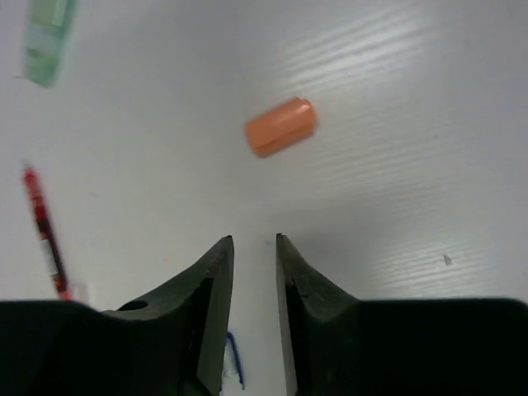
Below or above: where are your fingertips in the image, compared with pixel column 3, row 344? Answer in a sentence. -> In the image, the fingertips are above pixel column 3, row 344.
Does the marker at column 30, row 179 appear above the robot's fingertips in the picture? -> Yes.
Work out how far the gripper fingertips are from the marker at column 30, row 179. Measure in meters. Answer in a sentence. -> The gap between the jaw tips and the marker at column 30, row 179 is about 0.227 m.
